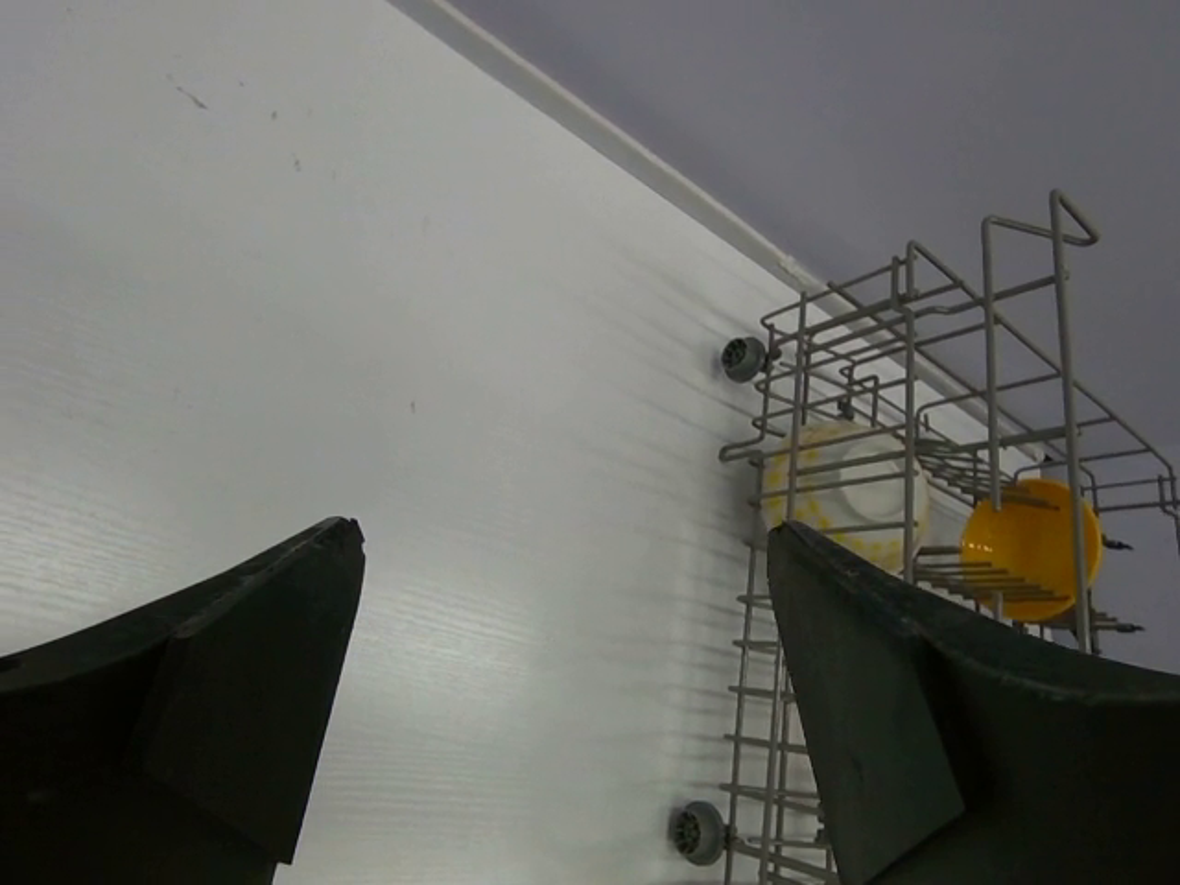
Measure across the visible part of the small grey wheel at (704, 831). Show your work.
Actual size ≈ 3.4 cm
Endpoints: (675, 846), (723, 822)
Size in pixels = sqrt((723 - 675)^2 + (846 - 822)^2) = 54 px
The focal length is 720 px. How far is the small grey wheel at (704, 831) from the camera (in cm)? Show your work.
Distance from the camera = focal length * actual size / size in pixels = 720 * 3.4 / 54 = 45.3 cm
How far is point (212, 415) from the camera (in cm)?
33.6
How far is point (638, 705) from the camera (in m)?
0.453
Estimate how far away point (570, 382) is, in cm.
46.9
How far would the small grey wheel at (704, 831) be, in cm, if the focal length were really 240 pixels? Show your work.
Distance from the camera = focal length * actual size / size in pixels = 240 * 3.4 / 54 = 15.1 cm
